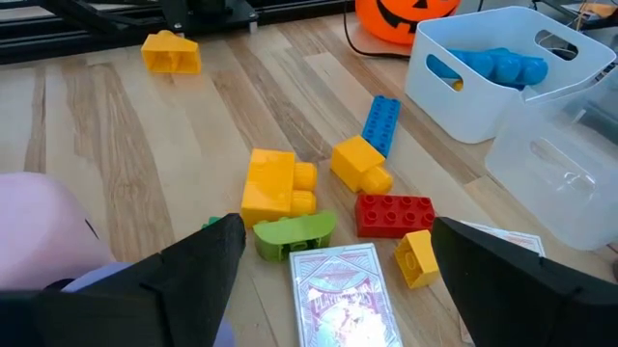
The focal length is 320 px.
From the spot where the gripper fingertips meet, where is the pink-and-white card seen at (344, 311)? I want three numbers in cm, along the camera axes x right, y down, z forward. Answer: (1.3, 7.3, 10.1)
